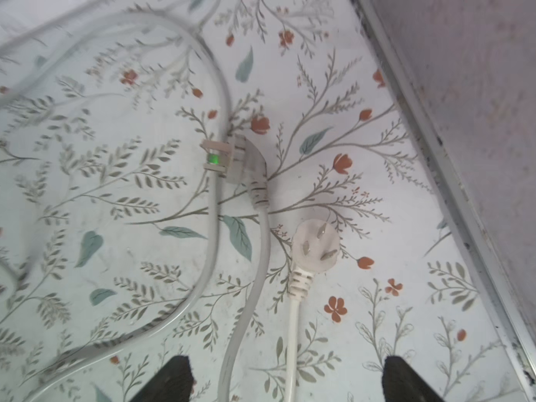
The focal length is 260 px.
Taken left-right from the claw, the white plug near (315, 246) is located 2 centimeters to the right.
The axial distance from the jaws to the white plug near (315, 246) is 9 centimeters.
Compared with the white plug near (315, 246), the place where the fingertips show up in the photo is lower.
